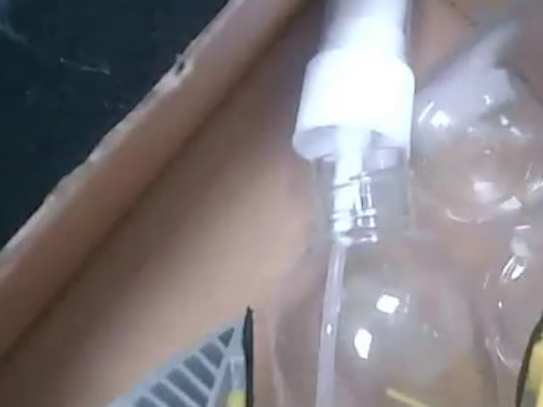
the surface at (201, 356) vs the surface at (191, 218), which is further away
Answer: Comparing the surface at (191, 218) and the surface at (201, 356), the more distant object is the surface at (191, 218).
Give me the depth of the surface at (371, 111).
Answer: The surface at (371, 111) appears at a camera distance of 12.7 centimetres.
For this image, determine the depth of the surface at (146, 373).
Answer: In camera coordinates, the surface at (146, 373) has a depth of 14.1 centimetres.
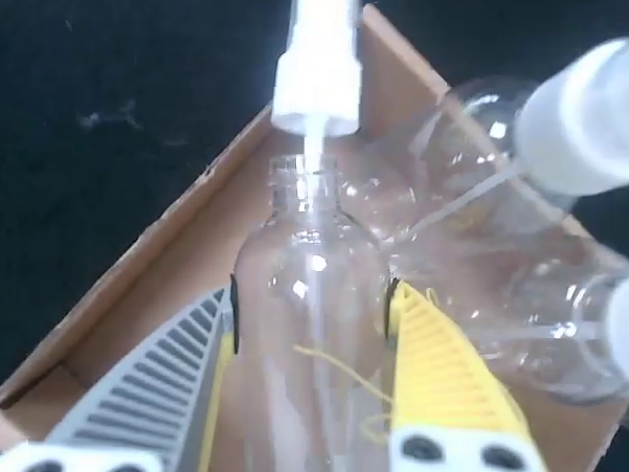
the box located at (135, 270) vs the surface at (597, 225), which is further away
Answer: Comparing the surface at (597, 225) and the box located at (135, 270), the more distant object is the surface at (597, 225).
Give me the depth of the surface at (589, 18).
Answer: The surface at (589, 18) appears at a camera distance of 22.4 centimetres.
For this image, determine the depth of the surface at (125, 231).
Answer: In camera coordinates, the surface at (125, 231) has a depth of 17.0 centimetres.
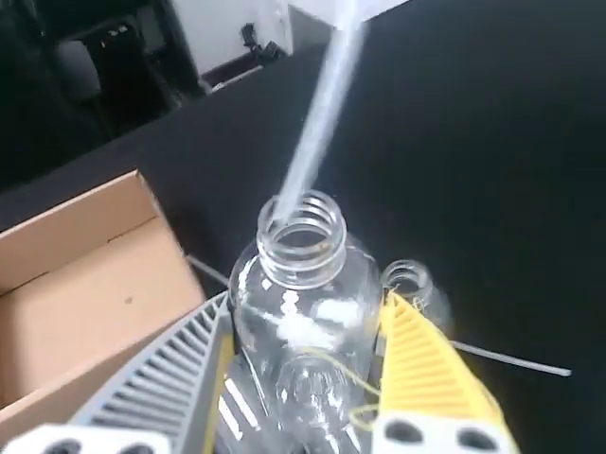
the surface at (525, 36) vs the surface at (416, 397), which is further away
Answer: Comparing the surface at (416, 397) and the surface at (525, 36), the more distant object is the surface at (525, 36).
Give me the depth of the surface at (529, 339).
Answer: The surface at (529, 339) appears at a camera distance of 26.8 centimetres.
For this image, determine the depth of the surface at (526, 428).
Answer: In camera coordinates, the surface at (526, 428) has a depth of 23.8 centimetres.
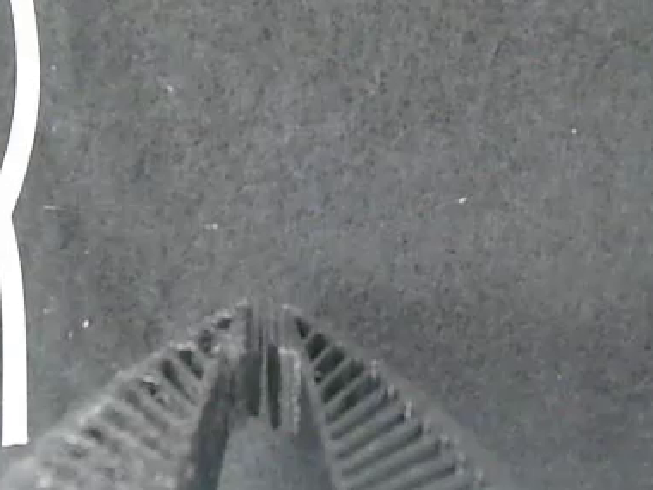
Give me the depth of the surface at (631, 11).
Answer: The surface at (631, 11) appears at a camera distance of 17.5 centimetres.
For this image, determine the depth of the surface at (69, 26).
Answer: In camera coordinates, the surface at (69, 26) has a depth of 17.4 centimetres.
